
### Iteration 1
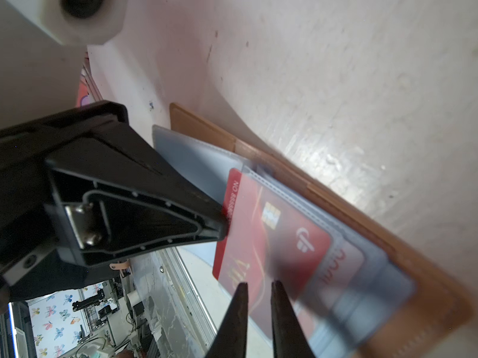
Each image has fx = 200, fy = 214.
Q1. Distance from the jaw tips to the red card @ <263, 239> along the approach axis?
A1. ~13mm.

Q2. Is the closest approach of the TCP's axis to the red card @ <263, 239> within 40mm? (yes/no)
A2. Yes.


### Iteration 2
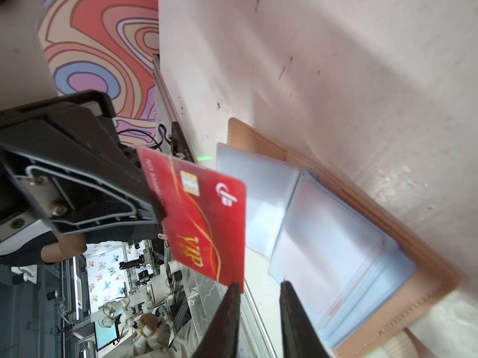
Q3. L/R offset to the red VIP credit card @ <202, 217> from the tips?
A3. Left: 27mm.


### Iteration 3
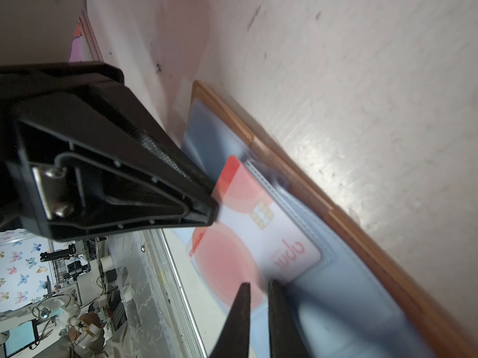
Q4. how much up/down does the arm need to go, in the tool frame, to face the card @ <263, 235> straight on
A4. Up: 26mm.

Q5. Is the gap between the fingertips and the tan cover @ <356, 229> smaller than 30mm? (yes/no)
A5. No.

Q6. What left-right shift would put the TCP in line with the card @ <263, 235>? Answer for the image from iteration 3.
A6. Right: 3mm.


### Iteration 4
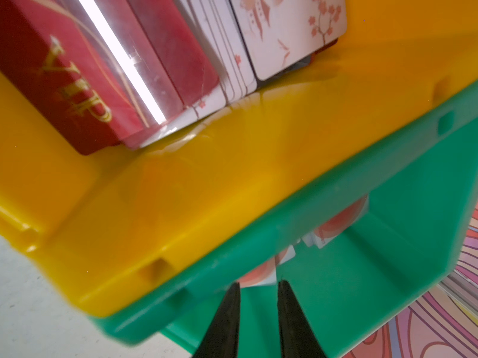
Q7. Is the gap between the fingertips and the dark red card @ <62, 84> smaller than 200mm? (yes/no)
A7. Yes.

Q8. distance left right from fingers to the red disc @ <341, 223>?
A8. Right: 65mm.

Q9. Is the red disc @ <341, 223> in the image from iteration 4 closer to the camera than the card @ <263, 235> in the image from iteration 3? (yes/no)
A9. No.

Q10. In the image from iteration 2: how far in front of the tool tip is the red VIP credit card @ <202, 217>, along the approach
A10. ~18mm.

